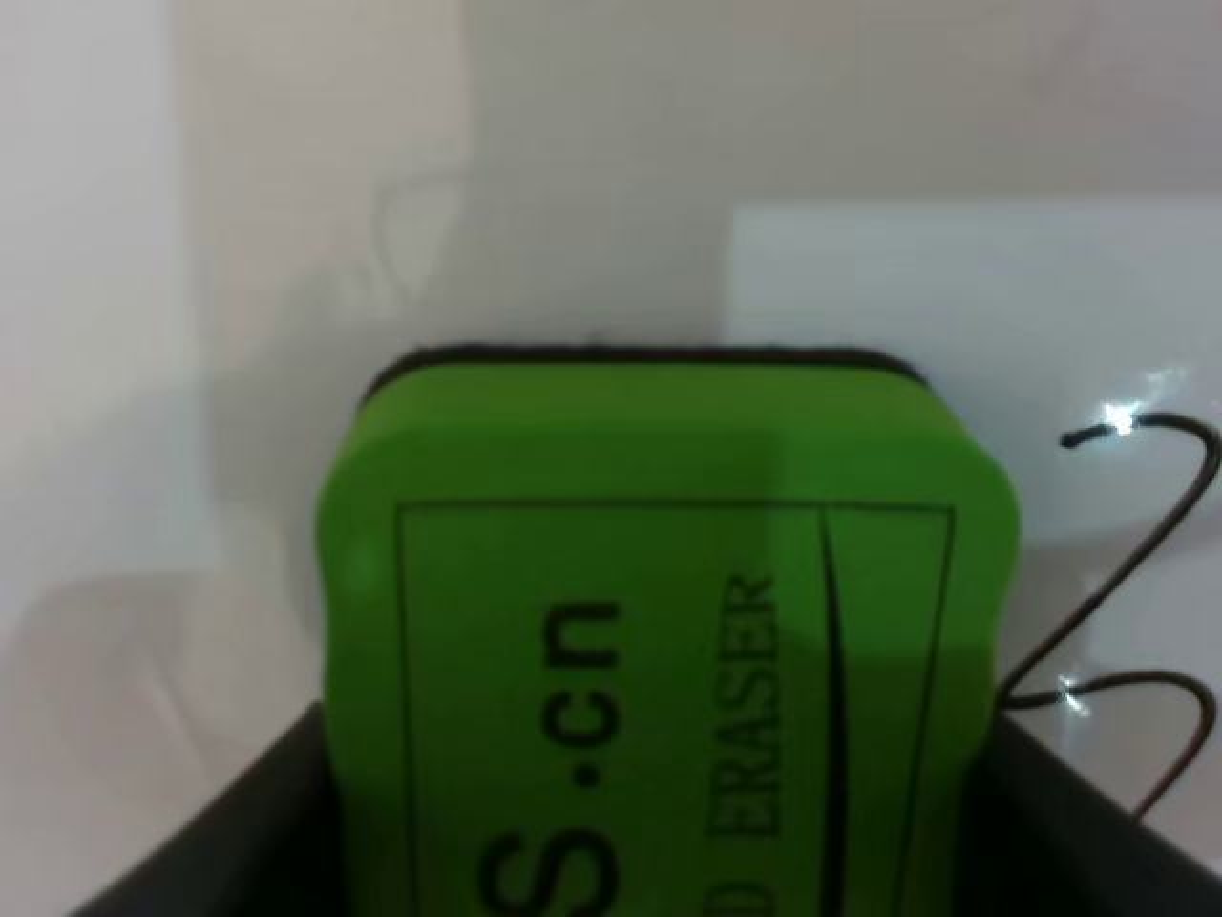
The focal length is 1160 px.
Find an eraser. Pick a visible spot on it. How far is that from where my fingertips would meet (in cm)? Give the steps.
Where the fingertips would meet: at (639, 751), depth ~ 12.0 cm
Eraser: at (671, 650), depth ~ 9.4 cm
Ahead = object depth - fingertip depth = 9.4 - 12.0 = -2.6 cm
Right of the fingertips ~ 0.2 cm
Down from the fingertips ~ -1.5 cm
Straight-line distance = sqrt(ahead**2 + right**2 + down**2) = sqrt((-2.6)**2 + 0.2**2 + (-1.5)**2) = 3.0 cm
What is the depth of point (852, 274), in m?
0.111
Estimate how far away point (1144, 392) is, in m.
0.117
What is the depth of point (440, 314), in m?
0.111
